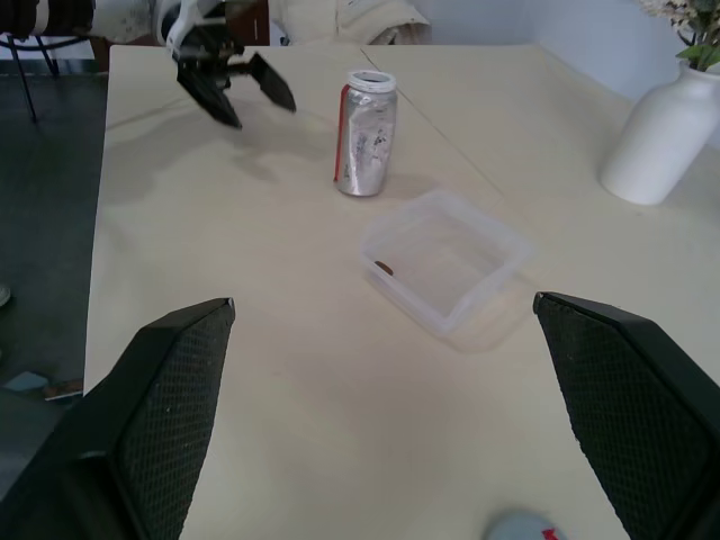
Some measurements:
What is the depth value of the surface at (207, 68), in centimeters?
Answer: approximately 41cm
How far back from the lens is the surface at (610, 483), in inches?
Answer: approximately 3in
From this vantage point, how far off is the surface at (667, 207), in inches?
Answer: approximately 20in
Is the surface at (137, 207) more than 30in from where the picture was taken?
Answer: no
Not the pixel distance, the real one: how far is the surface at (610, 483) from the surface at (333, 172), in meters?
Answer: approximately 0.44m
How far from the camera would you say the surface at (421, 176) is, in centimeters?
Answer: approximately 50cm
